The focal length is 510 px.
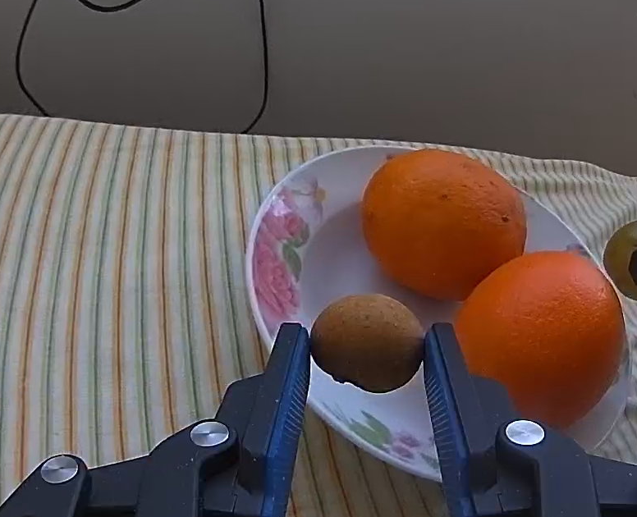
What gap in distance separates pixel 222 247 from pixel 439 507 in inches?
5.62

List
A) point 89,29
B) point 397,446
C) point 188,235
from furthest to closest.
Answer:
point 89,29 > point 188,235 > point 397,446

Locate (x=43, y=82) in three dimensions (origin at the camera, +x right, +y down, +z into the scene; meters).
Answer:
(-0.266, -0.159, 0.411)

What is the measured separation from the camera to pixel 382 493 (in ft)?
0.550

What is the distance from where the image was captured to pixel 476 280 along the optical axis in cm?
19.2

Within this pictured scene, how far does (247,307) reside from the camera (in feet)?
0.686

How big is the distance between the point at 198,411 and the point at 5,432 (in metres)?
0.073

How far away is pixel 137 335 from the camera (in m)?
0.188

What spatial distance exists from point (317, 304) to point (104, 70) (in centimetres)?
35.1

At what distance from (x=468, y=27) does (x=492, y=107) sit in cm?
11.2

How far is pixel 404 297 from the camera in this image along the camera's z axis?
0.732 feet

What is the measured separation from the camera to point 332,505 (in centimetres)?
16.1

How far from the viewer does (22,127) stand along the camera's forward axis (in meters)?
0.242

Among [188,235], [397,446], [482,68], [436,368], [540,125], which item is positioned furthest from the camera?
[540,125]

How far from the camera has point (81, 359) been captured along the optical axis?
0.572 feet

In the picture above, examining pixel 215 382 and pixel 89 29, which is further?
pixel 89 29

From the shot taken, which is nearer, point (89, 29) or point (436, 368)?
point (436, 368)

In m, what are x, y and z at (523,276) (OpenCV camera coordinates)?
(0.069, 0.007, 0.163)

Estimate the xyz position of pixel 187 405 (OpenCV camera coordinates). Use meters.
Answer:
(-0.048, 0.054, 0.174)

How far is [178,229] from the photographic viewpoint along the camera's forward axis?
0.747 feet

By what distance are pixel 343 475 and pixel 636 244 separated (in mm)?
145

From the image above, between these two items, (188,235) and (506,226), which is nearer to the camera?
(506,226)

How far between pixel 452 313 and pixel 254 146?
0.470ft
